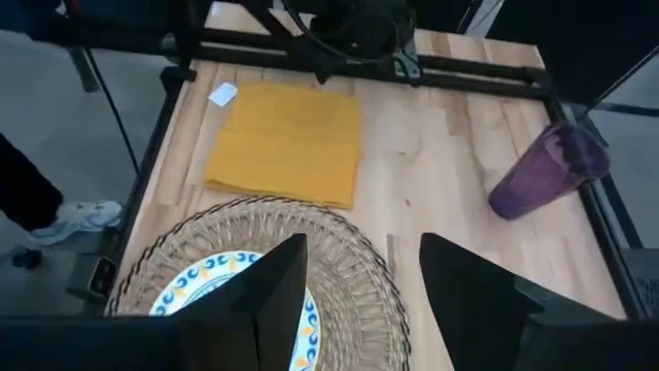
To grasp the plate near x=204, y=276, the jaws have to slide left.
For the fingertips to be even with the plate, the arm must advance 261 mm.
